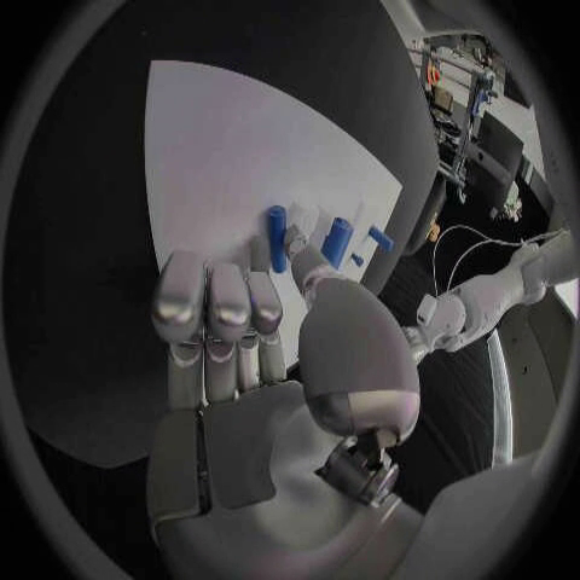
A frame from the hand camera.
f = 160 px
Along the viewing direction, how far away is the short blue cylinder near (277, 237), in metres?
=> Around 0.12 m
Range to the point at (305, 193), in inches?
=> Around 5 in
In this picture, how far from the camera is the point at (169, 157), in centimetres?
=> Around 6 cm
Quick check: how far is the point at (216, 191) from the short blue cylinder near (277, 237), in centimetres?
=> Around 5 cm
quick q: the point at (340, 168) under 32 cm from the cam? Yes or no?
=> Yes
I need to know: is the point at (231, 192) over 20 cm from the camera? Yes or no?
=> No
